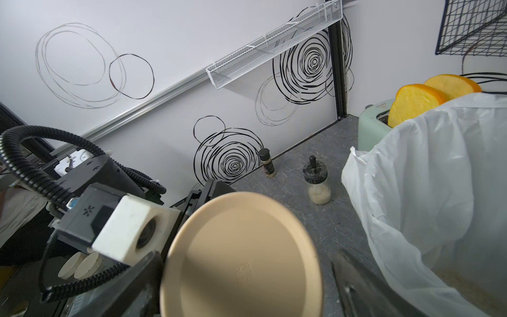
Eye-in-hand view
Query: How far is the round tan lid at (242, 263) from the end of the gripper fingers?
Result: 7 millimetres
